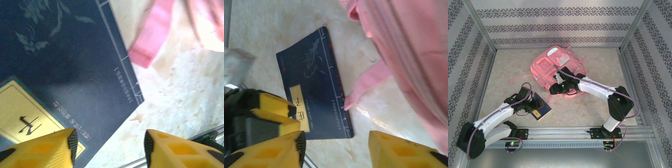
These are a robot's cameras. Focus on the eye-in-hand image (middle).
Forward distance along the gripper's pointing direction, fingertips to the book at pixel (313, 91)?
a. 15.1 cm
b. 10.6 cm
a
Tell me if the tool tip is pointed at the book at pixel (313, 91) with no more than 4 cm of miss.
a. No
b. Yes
a
